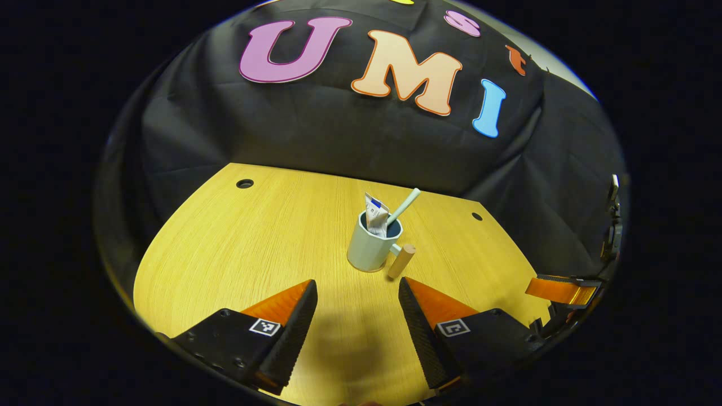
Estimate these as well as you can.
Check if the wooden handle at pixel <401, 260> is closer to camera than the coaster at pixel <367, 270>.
yep
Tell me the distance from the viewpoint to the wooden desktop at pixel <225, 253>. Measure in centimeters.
25
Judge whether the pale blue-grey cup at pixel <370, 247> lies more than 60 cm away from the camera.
nope
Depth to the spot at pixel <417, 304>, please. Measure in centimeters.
10
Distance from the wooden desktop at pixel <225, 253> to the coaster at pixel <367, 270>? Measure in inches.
11
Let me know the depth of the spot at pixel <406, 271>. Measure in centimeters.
33
